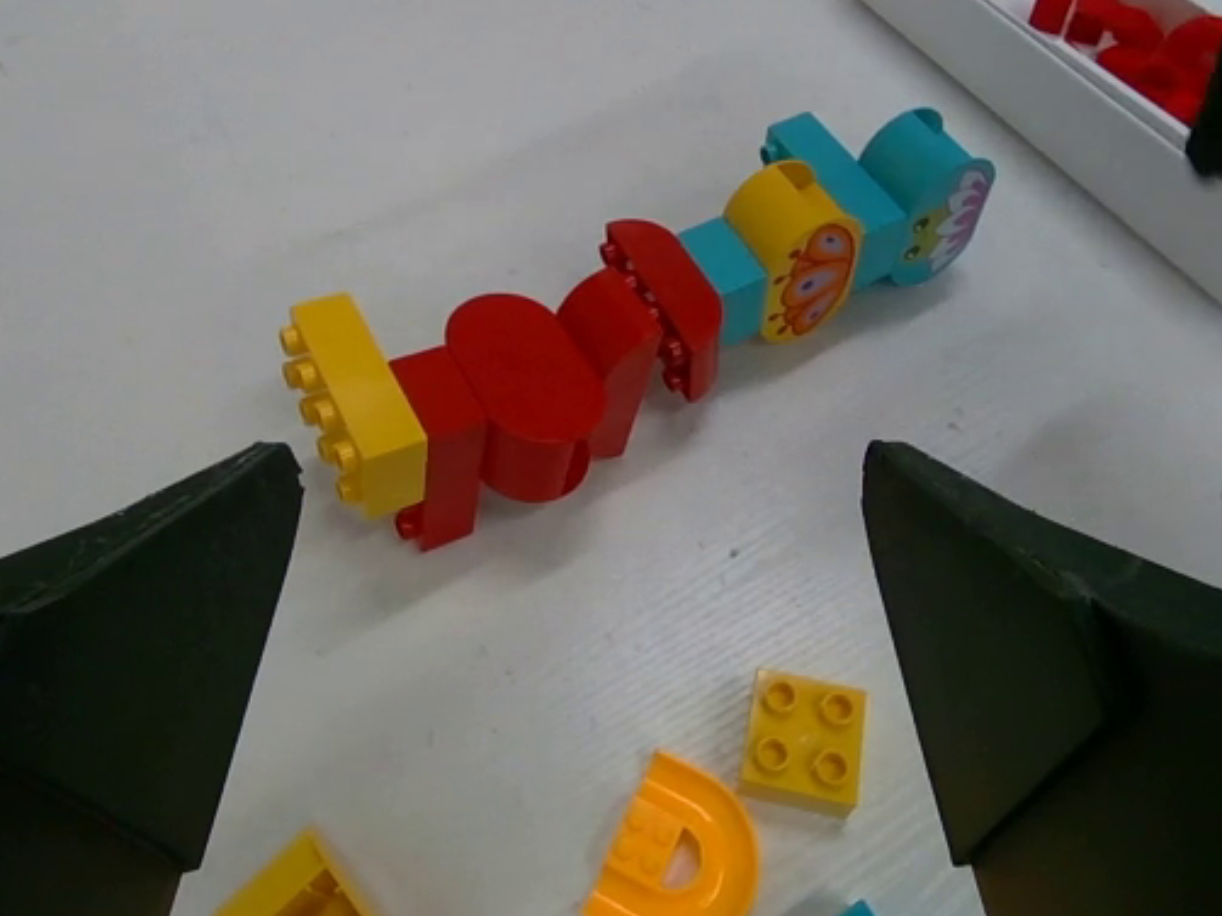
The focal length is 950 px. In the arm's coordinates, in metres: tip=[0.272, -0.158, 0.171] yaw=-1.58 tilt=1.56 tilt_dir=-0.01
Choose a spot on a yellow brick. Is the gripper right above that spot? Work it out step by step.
Yellow brick: pixel (805, 722)
Spot straight below the gripper: (620, 756)
Offset right in the image ≈ 0.052 m
Offset up in the image ≈ 0.003 m
Image right, in the arm's axes = (cos(yaw), sin(yaw)) = (cos(-1.58), sin(-1.58)) = (-0.009, -1.000)
Image up, in the arm's axes = (-sin(yaw), cos(yaw)) = (1.000, -0.009)
Move = offset right × image right + offset up × image up = 0.052 × (-0.009, -1.000) + 0.003 × (1.000, -0.009) = (0.003, -0.052) m
New position = tip + move = (0.272, -0.158) + (0.003, -0.052) = (0.275, -0.210) m
Distance to move = √(0.003² + (-0.052)²) = 0.052 m
Lined up (within 0.02 m)? 0.052 ≥ 0.02, so no
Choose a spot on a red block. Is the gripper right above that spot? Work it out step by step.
Red block: pixel (433, 382)
Spot straight below the gripper: (620, 756)
Offset right in the image ≈ -0.052 m
Offset up in the image ≈ 0.089 m
Image right, in the arm's axes = (cos(yaw), sin(yaw)) = (cos(-1.58), sin(-1.58)) = (-0.009, -1.000)
Image up, in the arm's axes = (-sin(yaw), cos(yaw)) = (1.000, -0.009)
Move = offset right × image right + offset up × image up = -0.052 × (-0.009, -1.000) + 0.089 × (1.000, -0.009) = (0.089, 0.051) m
New position = tip + move = (0.272, -0.158) + (0.089, 0.051) = (0.361, -0.107) m
Distance to move = √(0.089² + 0.051²) = 0.103 m
Lined up (within 0.02 m)? 0.103 ≥ 0.02, so no
